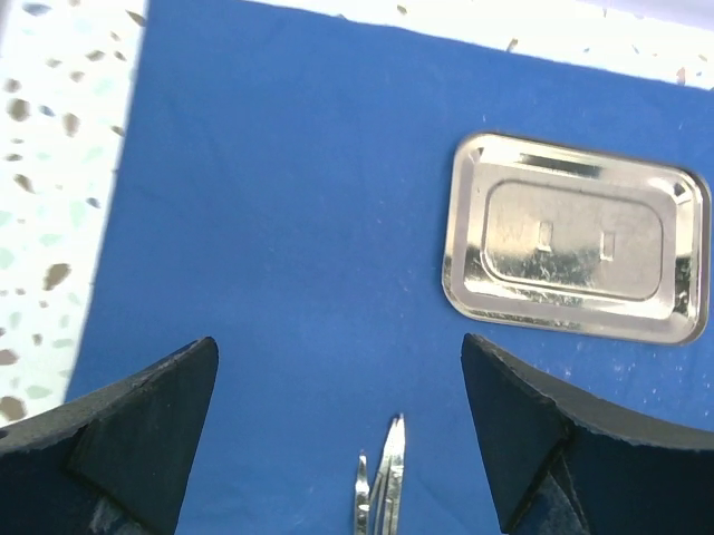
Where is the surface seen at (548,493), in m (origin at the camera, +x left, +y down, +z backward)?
(-0.036, 0.044, -0.084)

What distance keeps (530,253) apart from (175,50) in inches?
13.77

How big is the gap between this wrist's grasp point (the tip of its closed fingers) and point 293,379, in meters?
0.204

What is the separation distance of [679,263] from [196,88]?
454 mm

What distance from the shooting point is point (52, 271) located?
33.3cm

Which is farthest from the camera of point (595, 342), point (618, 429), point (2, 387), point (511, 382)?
point (595, 342)

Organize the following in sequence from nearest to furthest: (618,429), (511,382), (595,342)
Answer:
(618,429), (511,382), (595,342)

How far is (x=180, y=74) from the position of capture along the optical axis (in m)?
0.363

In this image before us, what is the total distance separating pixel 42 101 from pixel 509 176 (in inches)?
15.51

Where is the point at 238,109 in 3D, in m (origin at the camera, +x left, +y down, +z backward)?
(0.106, -0.135, -0.363)

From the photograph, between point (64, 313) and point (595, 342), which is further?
point (595, 342)

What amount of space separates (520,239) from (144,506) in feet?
1.134

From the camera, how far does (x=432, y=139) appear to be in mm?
379

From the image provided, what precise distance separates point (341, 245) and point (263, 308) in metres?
0.080

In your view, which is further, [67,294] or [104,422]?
[67,294]

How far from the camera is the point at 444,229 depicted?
37.0cm

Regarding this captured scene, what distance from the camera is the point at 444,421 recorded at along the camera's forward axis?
347 mm

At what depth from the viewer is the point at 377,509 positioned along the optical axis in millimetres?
332

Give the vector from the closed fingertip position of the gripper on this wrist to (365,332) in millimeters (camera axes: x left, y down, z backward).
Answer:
(-9, 25, -201)

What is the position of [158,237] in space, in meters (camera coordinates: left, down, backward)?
(0.162, -0.026, -0.342)

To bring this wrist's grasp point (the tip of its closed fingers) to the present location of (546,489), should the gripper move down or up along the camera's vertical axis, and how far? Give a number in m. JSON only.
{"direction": "down", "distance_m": 0.019}

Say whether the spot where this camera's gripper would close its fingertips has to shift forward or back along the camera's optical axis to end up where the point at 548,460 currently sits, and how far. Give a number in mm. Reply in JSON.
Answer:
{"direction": "back", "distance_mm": 64}

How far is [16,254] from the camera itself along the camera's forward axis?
1.087 ft

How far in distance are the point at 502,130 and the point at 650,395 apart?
0.265 m

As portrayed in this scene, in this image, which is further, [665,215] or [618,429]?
[665,215]

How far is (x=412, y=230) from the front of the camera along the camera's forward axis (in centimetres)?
36.7

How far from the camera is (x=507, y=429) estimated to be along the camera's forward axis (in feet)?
0.348
